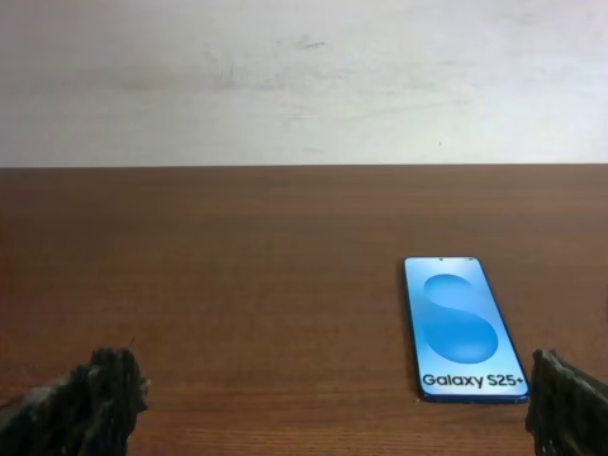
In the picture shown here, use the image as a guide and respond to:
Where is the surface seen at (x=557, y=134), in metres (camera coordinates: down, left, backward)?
(-0.136, -0.369, -0.563)

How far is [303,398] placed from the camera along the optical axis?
11.23 inches

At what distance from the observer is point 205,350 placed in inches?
13.03

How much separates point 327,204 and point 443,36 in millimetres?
266

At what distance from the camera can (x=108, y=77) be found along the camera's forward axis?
593mm

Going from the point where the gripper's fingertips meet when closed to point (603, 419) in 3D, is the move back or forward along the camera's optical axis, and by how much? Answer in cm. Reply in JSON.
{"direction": "back", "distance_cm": 2.9}

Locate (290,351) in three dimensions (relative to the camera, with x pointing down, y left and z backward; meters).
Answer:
(0.096, 0.010, -0.322)

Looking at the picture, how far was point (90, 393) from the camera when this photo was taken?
81 mm

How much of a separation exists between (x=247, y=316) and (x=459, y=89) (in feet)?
1.370

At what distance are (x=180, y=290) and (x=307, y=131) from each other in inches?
12.24

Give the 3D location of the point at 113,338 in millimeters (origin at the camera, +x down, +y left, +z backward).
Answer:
(90, 154, -349)

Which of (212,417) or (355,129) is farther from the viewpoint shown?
(355,129)

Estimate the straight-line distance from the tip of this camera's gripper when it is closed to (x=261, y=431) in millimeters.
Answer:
201

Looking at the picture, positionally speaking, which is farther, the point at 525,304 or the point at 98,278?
the point at 98,278

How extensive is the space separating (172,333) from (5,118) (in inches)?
19.80

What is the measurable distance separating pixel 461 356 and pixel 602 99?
46.9 centimetres

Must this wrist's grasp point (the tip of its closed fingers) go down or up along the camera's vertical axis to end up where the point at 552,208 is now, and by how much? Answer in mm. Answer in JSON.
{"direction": "up", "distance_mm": 58}

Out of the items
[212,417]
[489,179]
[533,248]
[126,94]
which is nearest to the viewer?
[212,417]

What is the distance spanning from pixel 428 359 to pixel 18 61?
65.2 centimetres

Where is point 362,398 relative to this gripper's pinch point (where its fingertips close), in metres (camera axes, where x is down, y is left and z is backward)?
(0.084, -0.033, -0.186)

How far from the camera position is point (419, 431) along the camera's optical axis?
256 mm

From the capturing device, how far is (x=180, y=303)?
38.1 cm

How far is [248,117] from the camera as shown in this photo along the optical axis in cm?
59.9

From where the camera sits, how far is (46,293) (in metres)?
0.407

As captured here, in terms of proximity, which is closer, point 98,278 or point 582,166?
point 98,278

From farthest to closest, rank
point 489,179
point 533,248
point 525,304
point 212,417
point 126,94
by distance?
point 126,94, point 489,179, point 533,248, point 525,304, point 212,417

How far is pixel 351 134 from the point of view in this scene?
0.596 m
